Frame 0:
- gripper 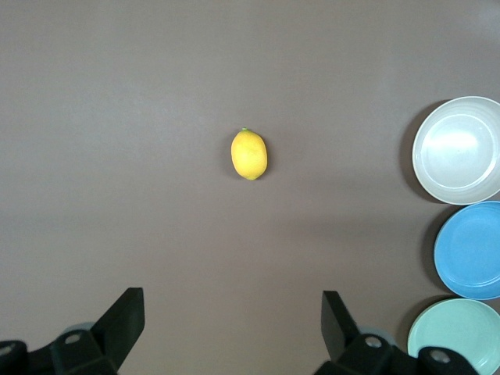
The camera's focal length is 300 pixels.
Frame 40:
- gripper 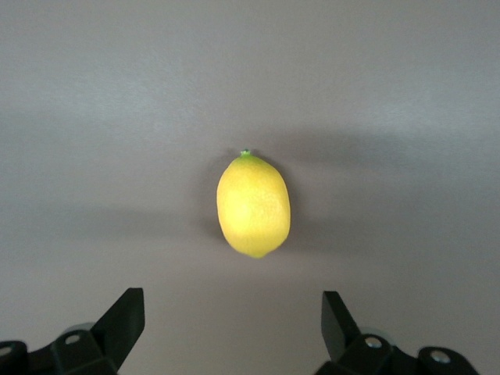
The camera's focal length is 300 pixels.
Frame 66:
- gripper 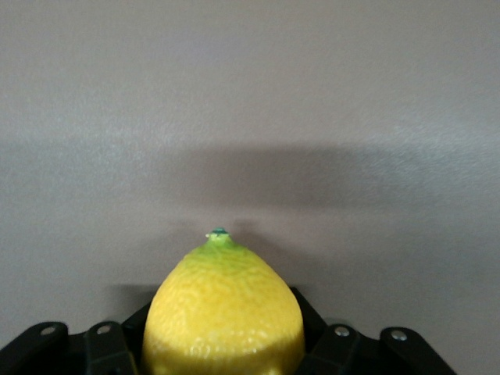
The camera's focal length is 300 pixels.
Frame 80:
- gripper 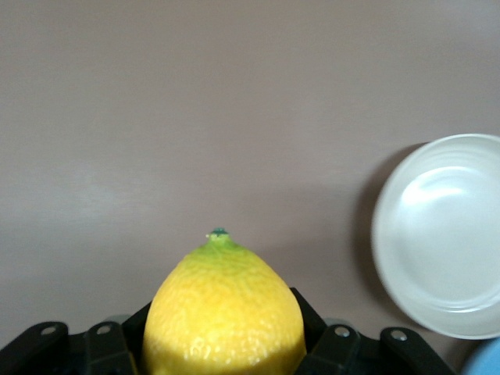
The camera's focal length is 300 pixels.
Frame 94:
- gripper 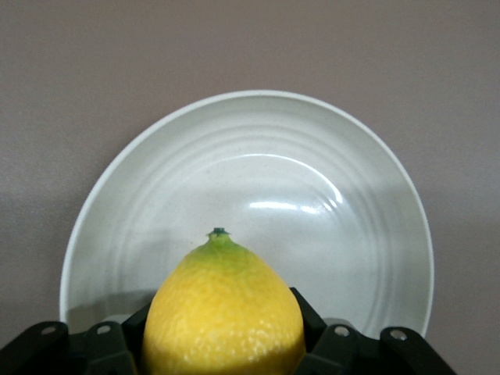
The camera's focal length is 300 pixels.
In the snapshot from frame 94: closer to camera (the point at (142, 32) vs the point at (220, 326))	the point at (220, 326)
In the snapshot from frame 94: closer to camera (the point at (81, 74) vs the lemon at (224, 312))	the lemon at (224, 312)
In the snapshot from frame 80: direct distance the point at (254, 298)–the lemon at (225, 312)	0.011 metres
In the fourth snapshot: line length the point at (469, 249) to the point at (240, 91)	0.278 metres
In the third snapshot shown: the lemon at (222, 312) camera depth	0.096 metres
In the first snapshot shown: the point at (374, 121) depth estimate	0.564 metres
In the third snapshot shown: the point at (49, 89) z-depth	0.136 metres
